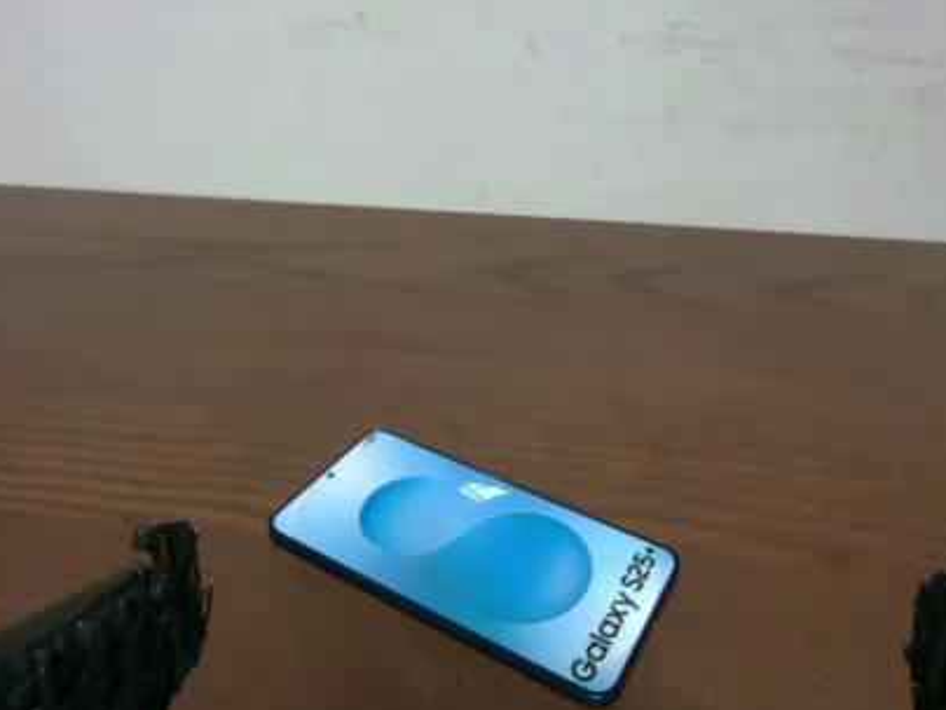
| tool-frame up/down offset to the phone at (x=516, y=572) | Down: 14.3 centimeters. |
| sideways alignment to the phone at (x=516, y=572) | Left: 1.5 centimeters. |
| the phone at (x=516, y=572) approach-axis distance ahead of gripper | 15.9 centimeters. |
